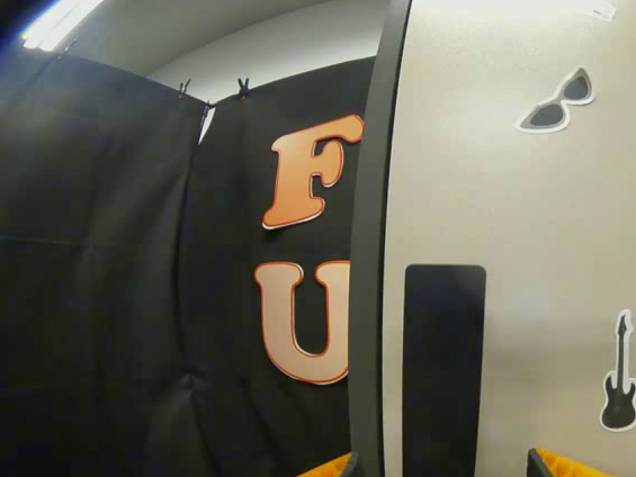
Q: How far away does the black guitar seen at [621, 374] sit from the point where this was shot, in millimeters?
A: 102
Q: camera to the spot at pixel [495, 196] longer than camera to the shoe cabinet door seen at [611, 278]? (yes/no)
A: Yes
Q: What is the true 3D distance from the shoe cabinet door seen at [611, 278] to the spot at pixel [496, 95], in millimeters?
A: 118
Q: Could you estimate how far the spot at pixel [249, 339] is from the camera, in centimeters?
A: 83.5
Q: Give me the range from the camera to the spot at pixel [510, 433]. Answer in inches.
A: 4.6
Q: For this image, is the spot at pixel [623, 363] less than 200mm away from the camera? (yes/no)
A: Yes
